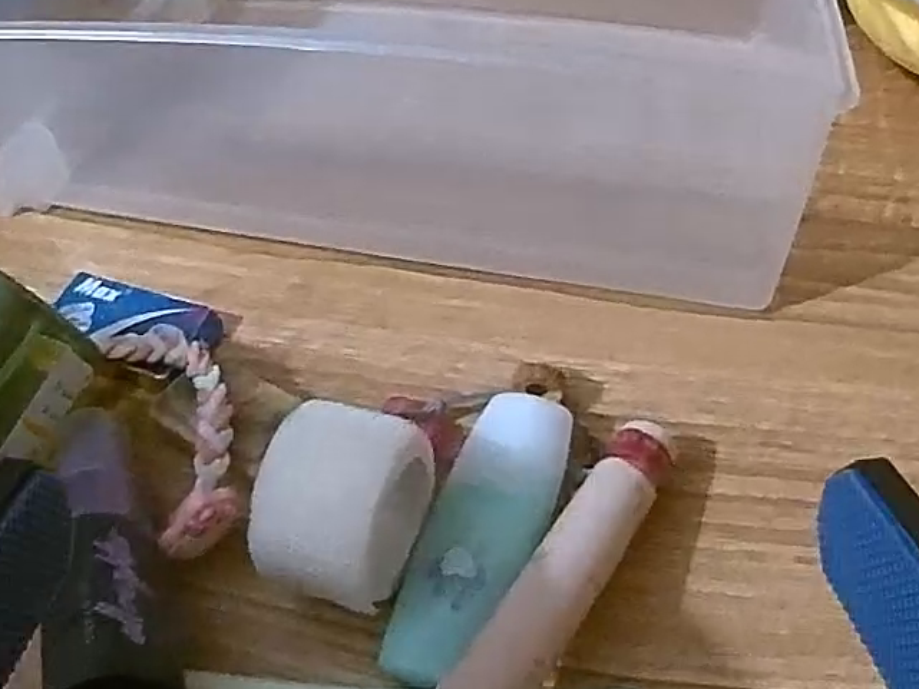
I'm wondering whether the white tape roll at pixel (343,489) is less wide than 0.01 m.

no

